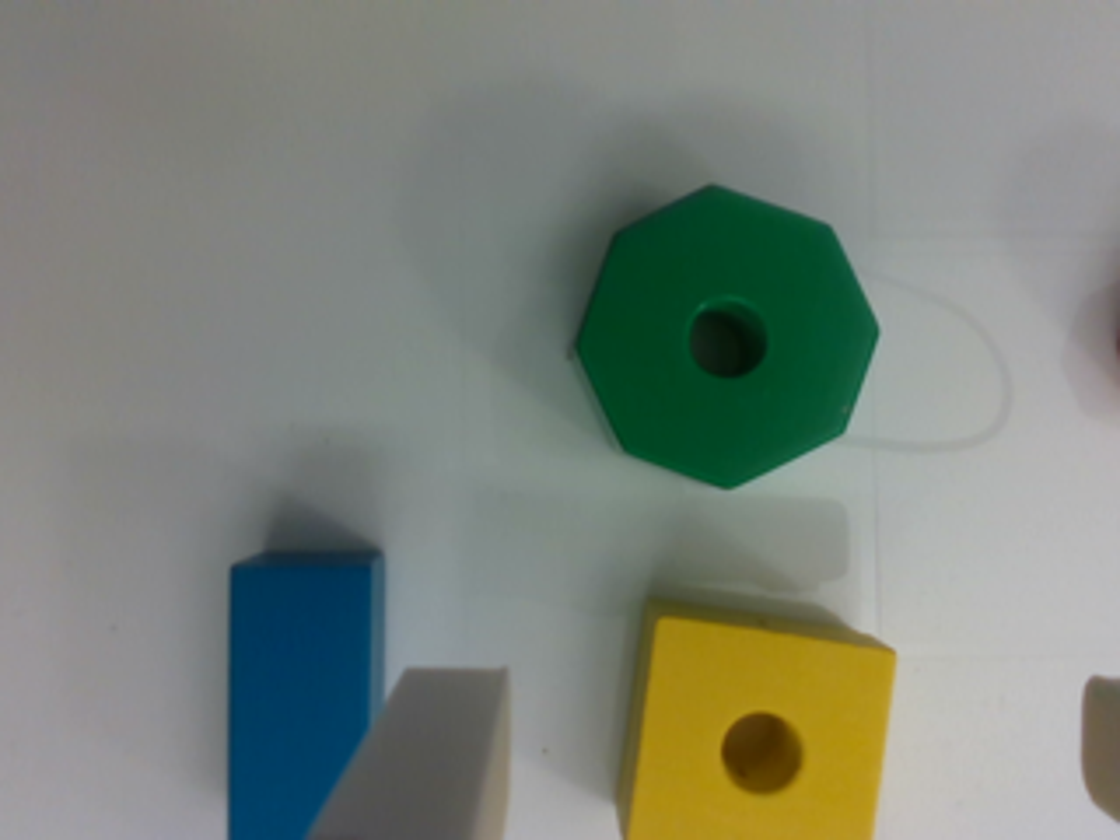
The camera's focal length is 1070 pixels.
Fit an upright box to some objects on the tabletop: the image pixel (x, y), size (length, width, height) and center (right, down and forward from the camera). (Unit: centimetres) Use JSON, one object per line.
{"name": "green octagonal block", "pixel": [726, 337], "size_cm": [5.8, 5.8, 3.0], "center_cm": [3.4, -1.7, 23.8]}

